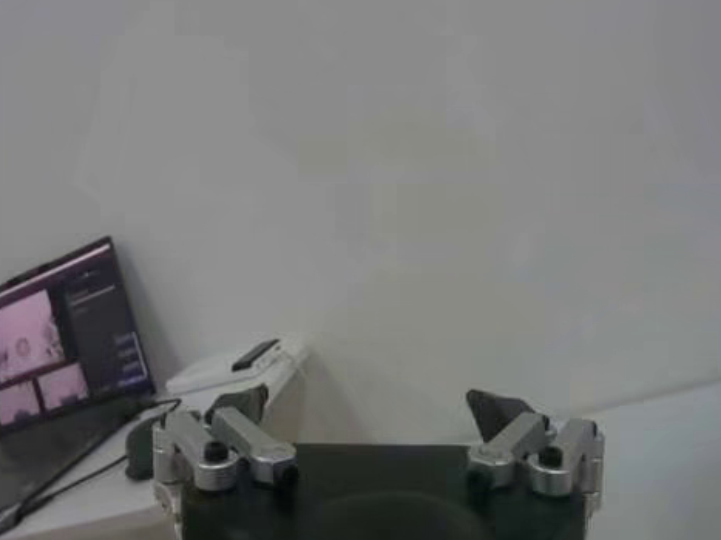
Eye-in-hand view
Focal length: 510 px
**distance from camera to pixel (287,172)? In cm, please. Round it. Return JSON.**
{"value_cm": 69}

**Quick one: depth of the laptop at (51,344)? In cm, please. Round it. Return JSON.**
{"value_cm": 82}

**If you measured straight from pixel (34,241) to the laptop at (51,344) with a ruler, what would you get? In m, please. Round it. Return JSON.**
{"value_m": 0.17}

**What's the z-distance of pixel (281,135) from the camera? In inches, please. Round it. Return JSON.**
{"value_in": 27}

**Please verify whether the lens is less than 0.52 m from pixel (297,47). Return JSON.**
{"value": false}

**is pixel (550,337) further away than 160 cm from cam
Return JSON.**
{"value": false}

